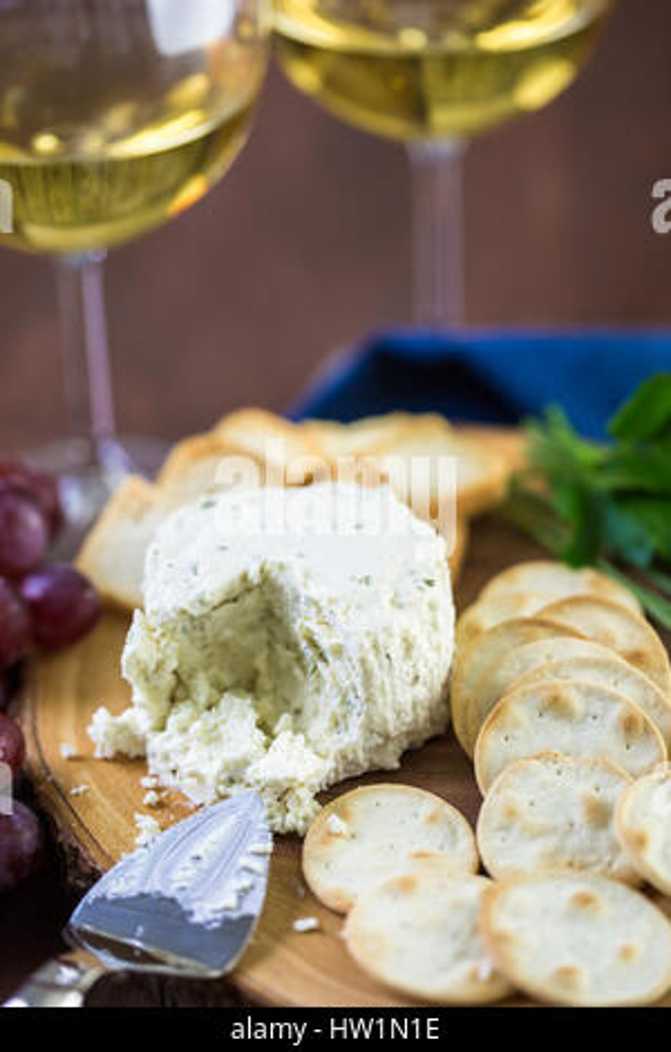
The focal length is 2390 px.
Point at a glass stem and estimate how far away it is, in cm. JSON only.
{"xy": [88, 359], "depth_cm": 78.2}
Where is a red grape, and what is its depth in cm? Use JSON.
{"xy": [61, 605], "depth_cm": 65.4}
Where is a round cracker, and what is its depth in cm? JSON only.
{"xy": [566, 728], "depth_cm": 57.5}
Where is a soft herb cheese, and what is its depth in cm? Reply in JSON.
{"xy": [287, 645], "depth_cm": 60.4}
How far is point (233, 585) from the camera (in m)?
0.589
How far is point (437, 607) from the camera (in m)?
0.595
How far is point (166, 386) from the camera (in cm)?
93.4
